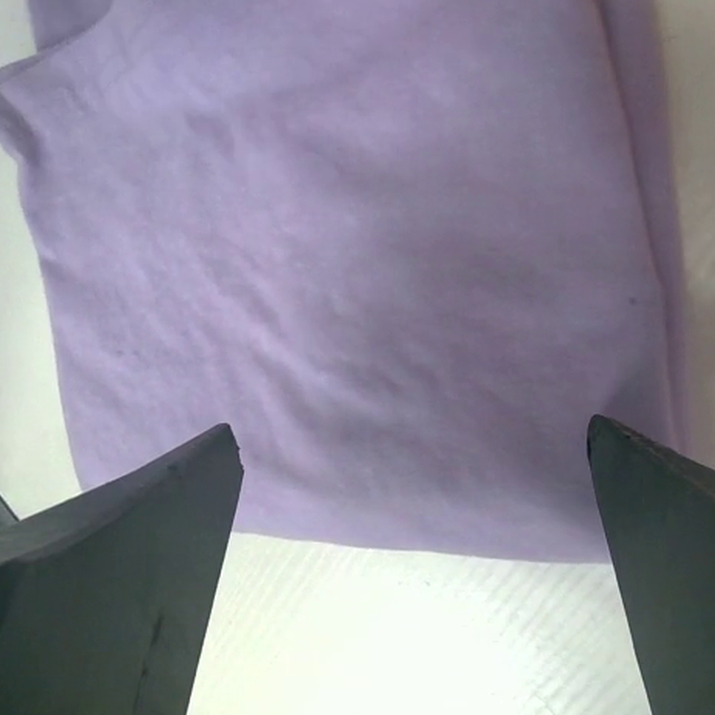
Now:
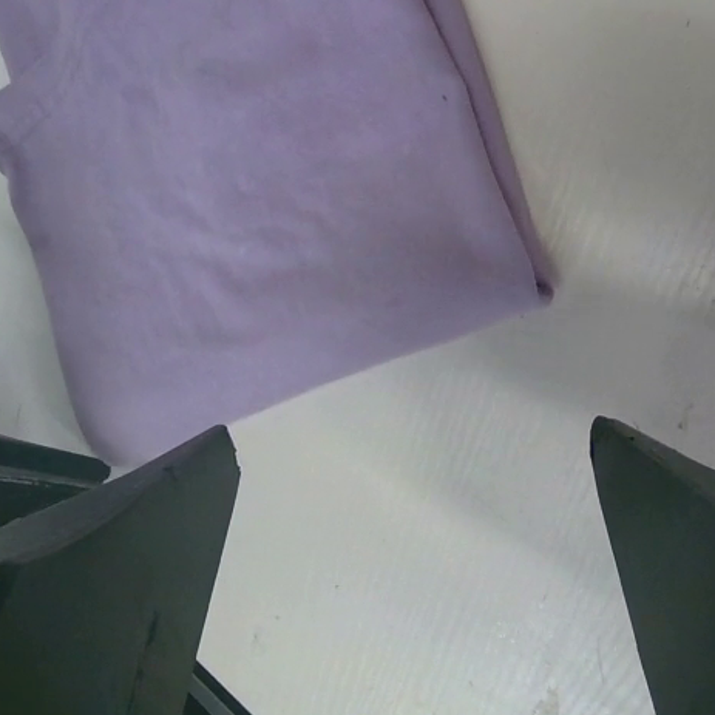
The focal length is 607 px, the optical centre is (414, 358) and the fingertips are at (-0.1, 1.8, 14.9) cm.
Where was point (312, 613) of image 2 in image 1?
out of view
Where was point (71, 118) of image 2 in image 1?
[113, 121]
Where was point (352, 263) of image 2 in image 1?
[467, 450]
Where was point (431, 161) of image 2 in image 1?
[594, 368]
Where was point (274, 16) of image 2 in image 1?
[421, 115]
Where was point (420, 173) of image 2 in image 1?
[577, 377]
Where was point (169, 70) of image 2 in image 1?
[259, 121]
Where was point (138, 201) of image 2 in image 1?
[188, 254]
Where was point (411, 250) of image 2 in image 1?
[546, 464]
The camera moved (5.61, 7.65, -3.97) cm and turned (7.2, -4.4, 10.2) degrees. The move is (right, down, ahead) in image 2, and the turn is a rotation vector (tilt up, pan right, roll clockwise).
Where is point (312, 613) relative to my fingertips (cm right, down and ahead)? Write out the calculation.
Match in image 1: out of view, so can't triangulate
Estimated depth ≈ 26.6 cm
Right of the camera = (x - centre x) * depth / focal length = (312 - 414) * 26.6 / 607 = -4.5 cm
Down from the camera = (y - centre y) * depth / focal length = (613 - 358) * 26.6 / 607 = 11.2 cm
Offset = (right, down, depth) - fingertips = (-4.5, 11.2, 26.6) - (-0.1, 1.8, 14.9) = (-4.4, 9.4, 11.7) cm
Between the fingers? no
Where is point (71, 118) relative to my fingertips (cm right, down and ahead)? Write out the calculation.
Match in image 1: (113, 121)
Lens distortion: small
With the camera's turn undone = (113, 121) rotated by (-7.2, 4.4, -10.2) degrees = (150, 260)
Parallax in y = 260 - 118 = 142 px
Pixels from centre = 260 - 358 = -98 px
Depth = (focal length * move down - pixels from centre * move ahead) / parallax = (607 * 7.65 - (-98) * (-3.97)) / 142 = (4643.55 - 389.06) / 142 = 4254.49 / 142 = 30.0 cm
Right of the camera = (x - centre x) * depth / focal length = (71 - 414) * 30.0 / 607 = -17.0 cm
Down from the camera = (y - centre y) * depth / focal length = (118 - 358) * 30.0 / 607 = -11.9 cm
Offset = (right, down, depth) - fingertips = (-17.0, -11.9, 30.0) - (-0.1, 1.8, 14.9) = (-16.9, -13.7, 15.1) cm
Between the fingers? no
